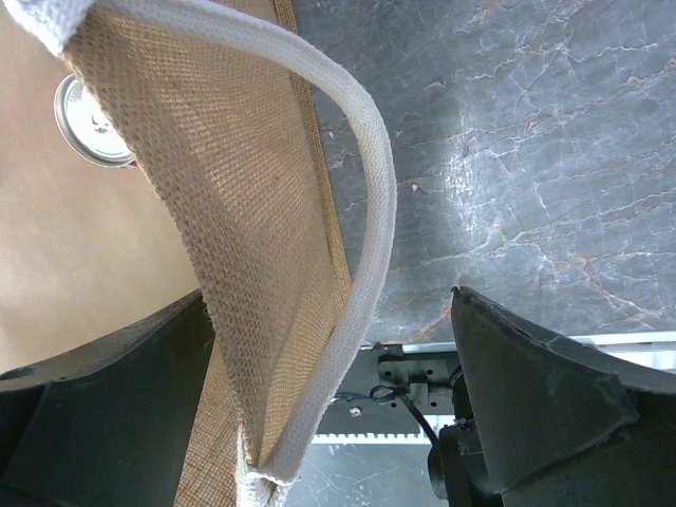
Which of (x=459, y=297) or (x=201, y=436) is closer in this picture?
(x=459, y=297)

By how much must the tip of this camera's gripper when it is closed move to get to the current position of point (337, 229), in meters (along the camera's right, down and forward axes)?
(0.002, -0.039, 0.209)

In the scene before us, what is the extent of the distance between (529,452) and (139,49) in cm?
13.5

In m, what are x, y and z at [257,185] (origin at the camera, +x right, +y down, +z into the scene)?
(-0.029, -0.025, 0.151)

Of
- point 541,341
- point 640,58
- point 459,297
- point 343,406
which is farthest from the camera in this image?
point 343,406

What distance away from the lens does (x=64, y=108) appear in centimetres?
23.5

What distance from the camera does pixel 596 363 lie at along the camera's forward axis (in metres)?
0.08

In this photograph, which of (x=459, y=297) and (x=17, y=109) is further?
(x=17, y=109)

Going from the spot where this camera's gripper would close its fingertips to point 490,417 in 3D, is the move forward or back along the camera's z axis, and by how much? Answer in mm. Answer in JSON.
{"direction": "back", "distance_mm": 37}

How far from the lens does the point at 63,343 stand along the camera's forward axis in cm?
27.9

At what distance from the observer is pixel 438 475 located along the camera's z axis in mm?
291

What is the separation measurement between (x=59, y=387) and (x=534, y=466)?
9.3 centimetres

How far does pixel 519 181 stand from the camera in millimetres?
317

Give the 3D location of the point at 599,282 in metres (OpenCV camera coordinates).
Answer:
(0.216, 0.023, 0.338)

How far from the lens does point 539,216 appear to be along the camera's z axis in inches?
12.79

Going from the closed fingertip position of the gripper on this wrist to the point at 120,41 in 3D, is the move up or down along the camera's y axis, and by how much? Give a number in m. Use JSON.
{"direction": "up", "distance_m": 0.069}

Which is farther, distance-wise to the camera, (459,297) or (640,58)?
(640,58)

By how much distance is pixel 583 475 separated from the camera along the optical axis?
0.239ft

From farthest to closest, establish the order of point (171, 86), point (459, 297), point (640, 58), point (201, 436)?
point (640, 58), point (201, 436), point (459, 297), point (171, 86)

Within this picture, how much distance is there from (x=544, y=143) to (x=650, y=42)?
0.08m

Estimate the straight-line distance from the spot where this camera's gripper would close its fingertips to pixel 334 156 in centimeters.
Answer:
20.9

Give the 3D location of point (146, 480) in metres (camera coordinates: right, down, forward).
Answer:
(-0.045, 0.053, 0.095)

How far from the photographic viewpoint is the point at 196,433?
234 mm

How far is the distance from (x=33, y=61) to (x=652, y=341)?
20.09 inches

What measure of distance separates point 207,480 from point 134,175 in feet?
0.75

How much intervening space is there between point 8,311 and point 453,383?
1.159ft

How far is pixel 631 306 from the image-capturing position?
0.34m
